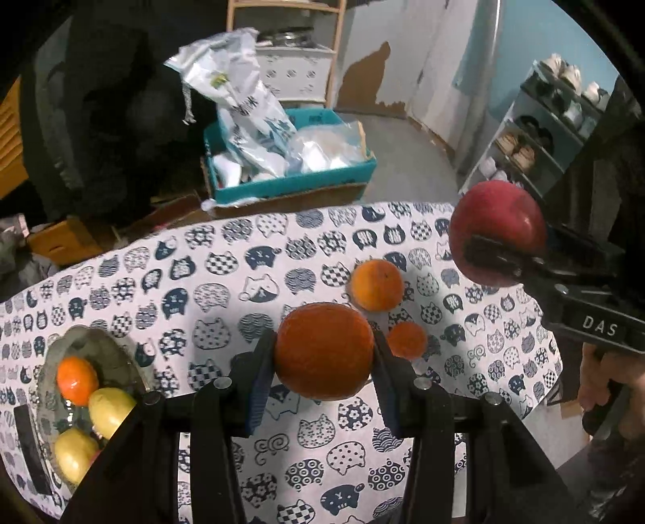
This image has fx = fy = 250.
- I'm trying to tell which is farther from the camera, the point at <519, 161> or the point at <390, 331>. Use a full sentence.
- Seen from the camera, of the point at <519, 161> and the point at <390, 331> the further one is the point at <519, 161>.
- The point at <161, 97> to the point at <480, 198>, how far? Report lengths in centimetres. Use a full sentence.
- The point at <480, 198> lies at a distance from the point at <161, 97> of about 55.1 cm.
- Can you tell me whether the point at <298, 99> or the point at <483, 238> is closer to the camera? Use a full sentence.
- In this photo, of the point at <298, 99> and the point at <483, 238>, the one closer to the camera is the point at <483, 238>.
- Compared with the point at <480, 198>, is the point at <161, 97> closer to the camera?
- No.
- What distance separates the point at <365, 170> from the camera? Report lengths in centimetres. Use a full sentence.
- In camera coordinates, the point at <365, 170> has a depth of 50.4 cm.
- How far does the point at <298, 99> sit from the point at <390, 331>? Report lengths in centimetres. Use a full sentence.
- distance from the point at <390, 331> to the point at <298, 99> is roughly 63.5 cm
